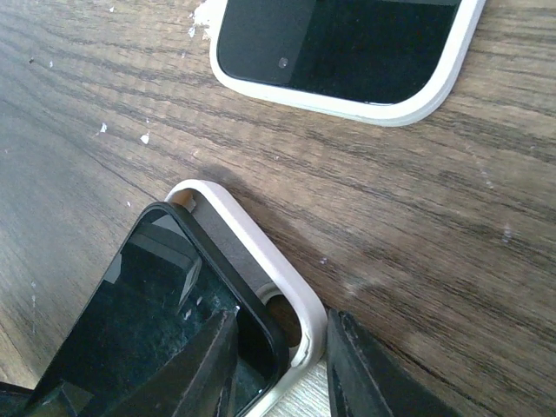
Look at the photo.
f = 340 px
What's the spacing between the jaw tips and the phone case at <253, 230>, in mm? Answer: 31 millimeters
